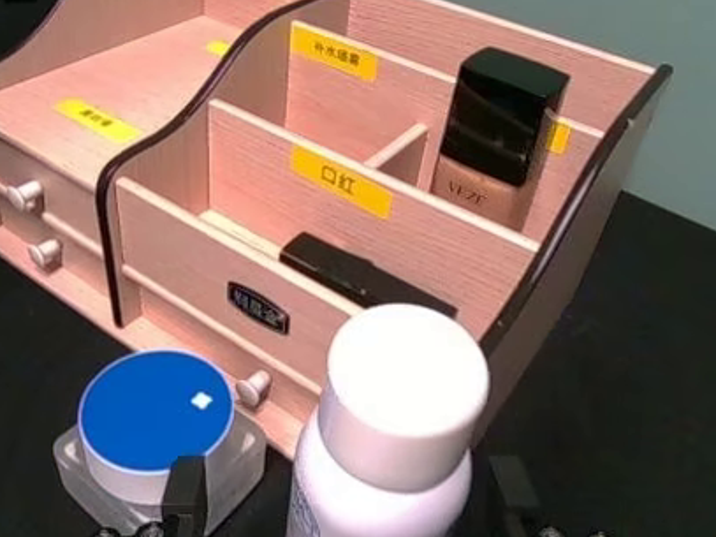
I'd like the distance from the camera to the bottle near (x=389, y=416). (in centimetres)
Somewhere near 14.0 centimetres.
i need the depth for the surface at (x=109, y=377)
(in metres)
Estimated at 0.246 metres.
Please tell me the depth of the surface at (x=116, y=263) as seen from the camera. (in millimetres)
About 301 millimetres from the camera.
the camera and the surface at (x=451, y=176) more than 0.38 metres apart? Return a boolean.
False
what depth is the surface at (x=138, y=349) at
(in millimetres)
Approximately 321 millimetres.
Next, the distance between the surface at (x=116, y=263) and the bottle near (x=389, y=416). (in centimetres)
They're about 20.0 centimetres apart.
